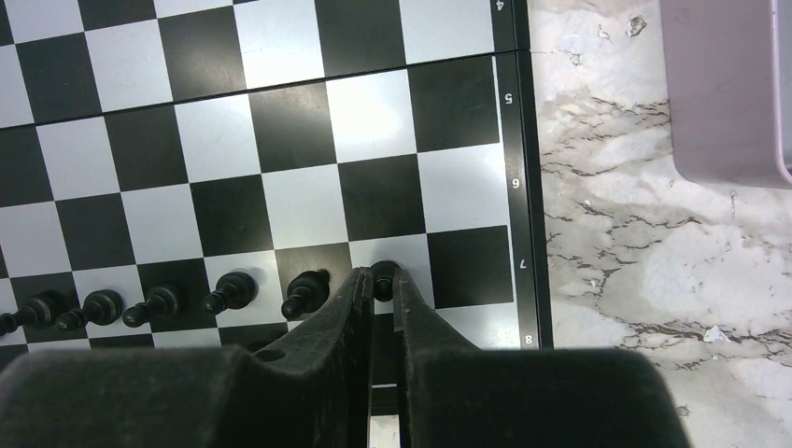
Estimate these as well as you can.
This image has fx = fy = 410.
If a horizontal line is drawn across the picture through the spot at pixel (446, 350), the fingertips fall above it.
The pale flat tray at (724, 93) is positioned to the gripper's right.
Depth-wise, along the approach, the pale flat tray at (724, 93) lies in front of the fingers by 3.5 centimeters.
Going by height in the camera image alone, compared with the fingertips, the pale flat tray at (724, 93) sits higher.
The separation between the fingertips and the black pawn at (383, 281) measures 0.9 centimeters.
